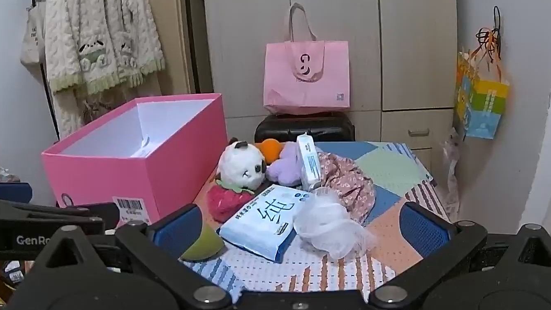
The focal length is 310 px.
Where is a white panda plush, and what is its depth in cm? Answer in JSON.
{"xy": [241, 166], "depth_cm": 40.9}
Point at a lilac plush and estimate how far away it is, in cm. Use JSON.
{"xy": [282, 171], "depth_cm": 44.7}
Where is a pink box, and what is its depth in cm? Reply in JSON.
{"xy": [147, 156], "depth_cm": 30.8}
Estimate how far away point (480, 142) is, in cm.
101.3
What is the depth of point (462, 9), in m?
1.097
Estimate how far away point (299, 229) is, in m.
0.299
